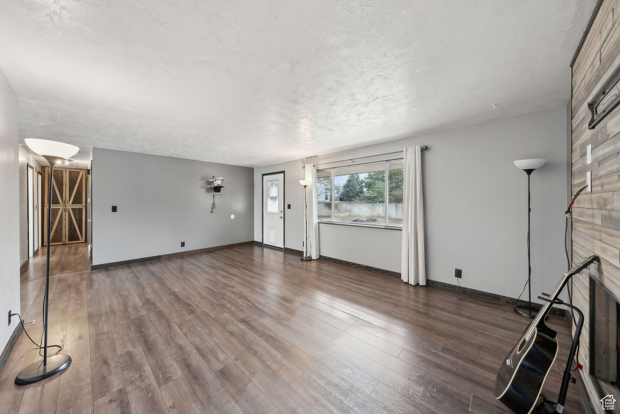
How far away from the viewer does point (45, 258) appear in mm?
5648

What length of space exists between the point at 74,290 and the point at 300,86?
14.7 ft

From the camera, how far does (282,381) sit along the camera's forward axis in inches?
68.4

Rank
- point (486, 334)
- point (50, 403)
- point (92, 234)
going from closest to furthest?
point (50, 403) → point (486, 334) → point (92, 234)

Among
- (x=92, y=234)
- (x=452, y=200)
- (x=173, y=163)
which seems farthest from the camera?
(x=173, y=163)

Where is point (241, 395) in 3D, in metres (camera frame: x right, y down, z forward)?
(-0.47, 1.31, 1.61)

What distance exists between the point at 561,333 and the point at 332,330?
232 cm

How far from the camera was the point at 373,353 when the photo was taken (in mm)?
2066

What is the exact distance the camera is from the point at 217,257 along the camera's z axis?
5.61 meters

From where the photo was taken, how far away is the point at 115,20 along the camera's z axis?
1389 millimetres

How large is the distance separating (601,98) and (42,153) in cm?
372

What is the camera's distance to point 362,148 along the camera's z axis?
4586 mm

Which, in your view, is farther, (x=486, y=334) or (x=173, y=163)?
(x=173, y=163)

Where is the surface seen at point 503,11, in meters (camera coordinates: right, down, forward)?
(1.13, -1.14, 1.35)

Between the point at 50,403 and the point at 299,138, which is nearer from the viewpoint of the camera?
the point at 50,403

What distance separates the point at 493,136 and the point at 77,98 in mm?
4961

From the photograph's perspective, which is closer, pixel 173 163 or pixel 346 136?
pixel 346 136

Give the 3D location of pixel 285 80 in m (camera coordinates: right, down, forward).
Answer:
(-0.22, -1.14, 2.10)

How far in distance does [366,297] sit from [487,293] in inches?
64.5

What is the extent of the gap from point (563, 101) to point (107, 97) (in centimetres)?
487

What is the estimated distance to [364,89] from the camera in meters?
2.26

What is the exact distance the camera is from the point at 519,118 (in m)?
2.93

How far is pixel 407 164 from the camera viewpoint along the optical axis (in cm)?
386
